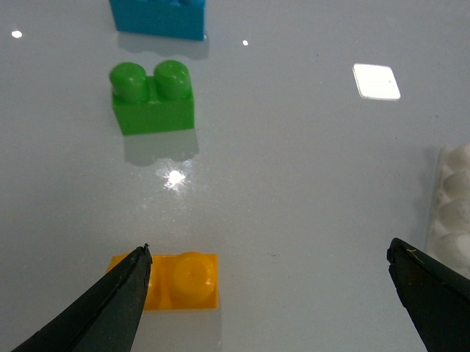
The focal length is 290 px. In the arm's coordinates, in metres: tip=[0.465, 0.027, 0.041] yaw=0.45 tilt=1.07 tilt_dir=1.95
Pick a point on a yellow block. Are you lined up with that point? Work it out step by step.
Yellow block: at (183, 282)
Spot straight below the gripper: (219, 300)
Gap right in the picture ≈ -0.026 m
Gap up in the picture ≈ -0.001 m
Picture right, in the arm's axes = (cos(yaw), sin(yaw)) = (cos(0.45), sin(0.45)) = (0.900, 0.435)
Picture up, in the arm's axes = (-sin(yaw), cos(yaw)) = (-0.435, 0.900)
Move = gap right × picture right + gap up × picture up = -0.026 × (0.900, 0.435) + (-0.001) × (-0.435, 0.900) = (-0.023, -0.012) m
Goal = tip + move = (0.465, 0.027) + (-0.023, -0.012) = (0.442, 0.015) m
Distance to move = √((-0.023)² + (-0.012)²) = 0.026 m
Lined up (within 0.02 m)? 0.026 ≥ 0.02, so no
